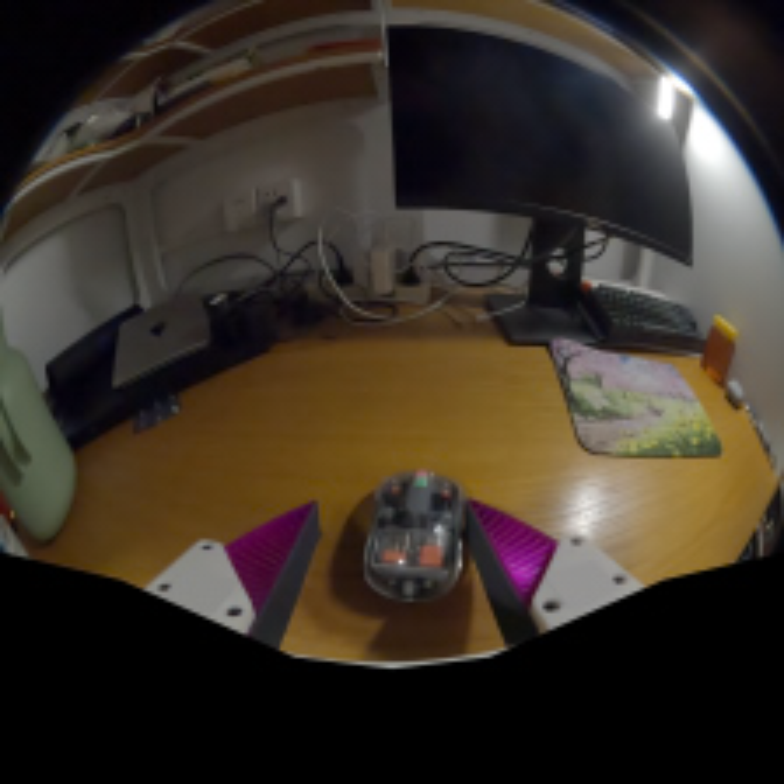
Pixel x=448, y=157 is 25.1 cm above the table.
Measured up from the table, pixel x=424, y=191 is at 20.3 cm.
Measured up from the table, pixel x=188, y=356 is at 3.6 cm.
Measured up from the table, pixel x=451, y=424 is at 0.0 cm.
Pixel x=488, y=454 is 0.0 cm above the table.
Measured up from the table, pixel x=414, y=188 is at 20.7 cm.
